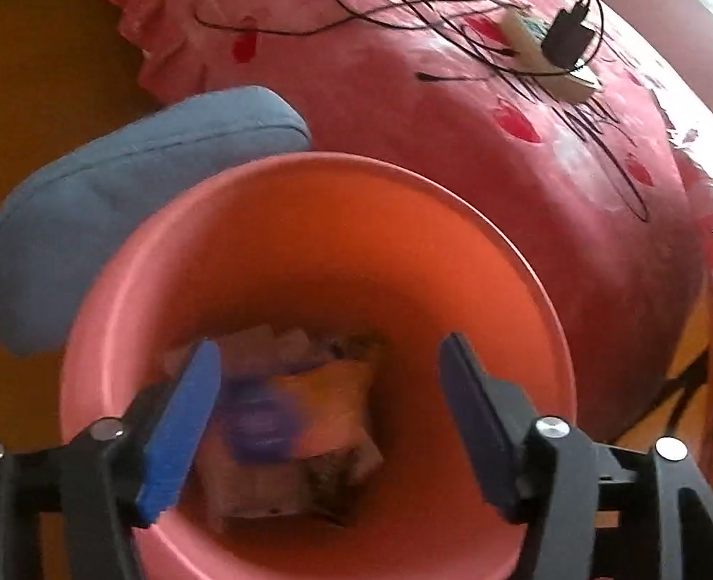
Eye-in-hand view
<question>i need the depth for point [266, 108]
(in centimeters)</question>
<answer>About 25.6 centimeters.</answer>
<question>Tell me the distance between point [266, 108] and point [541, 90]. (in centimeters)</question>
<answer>About 35.3 centimeters.</answer>
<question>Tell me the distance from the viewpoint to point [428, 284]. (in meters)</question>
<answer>About 0.256 meters.</answer>
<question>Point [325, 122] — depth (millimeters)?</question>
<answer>About 356 millimeters.</answer>
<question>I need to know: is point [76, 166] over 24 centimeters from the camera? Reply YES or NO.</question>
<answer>NO.</answer>
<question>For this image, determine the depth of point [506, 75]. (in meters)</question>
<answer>About 0.398 meters.</answer>
